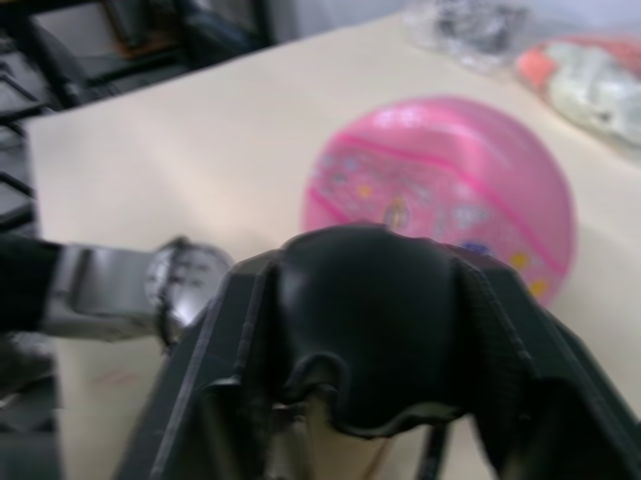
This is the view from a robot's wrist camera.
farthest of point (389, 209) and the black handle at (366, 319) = point (389, 209)
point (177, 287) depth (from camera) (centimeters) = 25.3
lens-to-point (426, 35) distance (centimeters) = 70.9
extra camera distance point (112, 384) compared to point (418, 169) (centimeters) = 8.8
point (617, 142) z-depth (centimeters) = 46.2
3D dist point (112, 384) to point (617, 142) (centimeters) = 59.0
